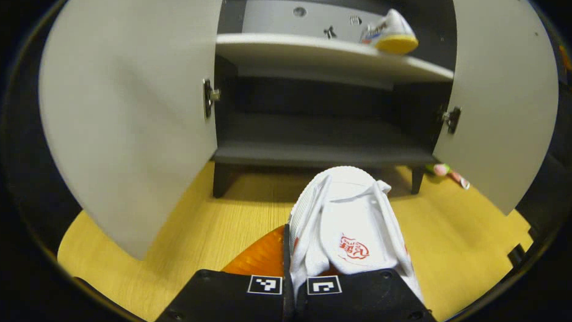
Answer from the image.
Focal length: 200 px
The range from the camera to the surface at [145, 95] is 0.119 metres.
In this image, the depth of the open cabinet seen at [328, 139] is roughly 0.387 metres.
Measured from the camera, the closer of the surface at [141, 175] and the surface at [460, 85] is the surface at [141, 175].
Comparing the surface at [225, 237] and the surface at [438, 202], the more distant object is the surface at [438, 202].
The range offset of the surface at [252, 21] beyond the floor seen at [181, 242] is 0.123 metres.
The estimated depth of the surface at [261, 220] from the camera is 0.340 metres.
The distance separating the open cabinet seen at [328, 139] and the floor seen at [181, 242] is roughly 0.357 metres.
